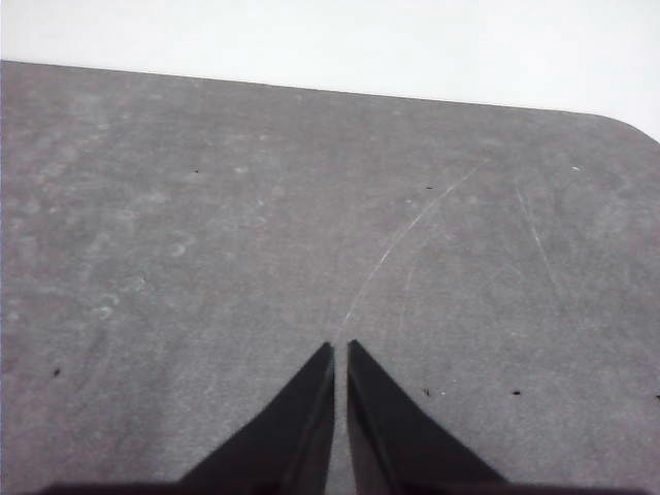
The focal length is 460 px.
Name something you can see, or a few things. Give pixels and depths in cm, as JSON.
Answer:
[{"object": "thin pale scratch", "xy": [416, 220], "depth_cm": 41.3}]

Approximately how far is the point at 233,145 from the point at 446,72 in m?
0.35

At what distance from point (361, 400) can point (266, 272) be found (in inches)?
9.59

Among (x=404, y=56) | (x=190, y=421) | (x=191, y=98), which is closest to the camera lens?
(x=190, y=421)

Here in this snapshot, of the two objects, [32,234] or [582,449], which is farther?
[32,234]

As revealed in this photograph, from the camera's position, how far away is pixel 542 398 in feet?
0.87

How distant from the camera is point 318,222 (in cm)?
39.1

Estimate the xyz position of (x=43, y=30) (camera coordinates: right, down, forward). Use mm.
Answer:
(-394, -289, 621)

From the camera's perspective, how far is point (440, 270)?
0.35 m

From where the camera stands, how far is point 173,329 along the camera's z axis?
0.28 m

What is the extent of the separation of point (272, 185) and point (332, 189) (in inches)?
2.22

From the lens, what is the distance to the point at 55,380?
23.8 centimetres

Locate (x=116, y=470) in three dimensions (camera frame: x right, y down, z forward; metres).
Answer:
(-0.098, 0.099, 0.205)

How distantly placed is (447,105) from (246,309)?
51.9cm

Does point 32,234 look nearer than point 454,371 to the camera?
No

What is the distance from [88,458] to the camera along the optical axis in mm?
208

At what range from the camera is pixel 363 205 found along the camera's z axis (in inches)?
16.63

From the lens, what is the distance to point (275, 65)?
2.176 ft
